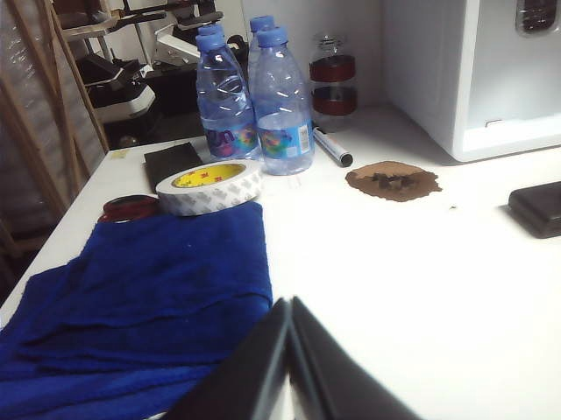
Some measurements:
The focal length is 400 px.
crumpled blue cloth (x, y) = [140, 297]
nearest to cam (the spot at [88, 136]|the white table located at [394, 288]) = the white table located at [394, 288]
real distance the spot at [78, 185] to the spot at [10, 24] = 0.6 m
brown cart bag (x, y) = not visible
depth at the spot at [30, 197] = 1.5 m
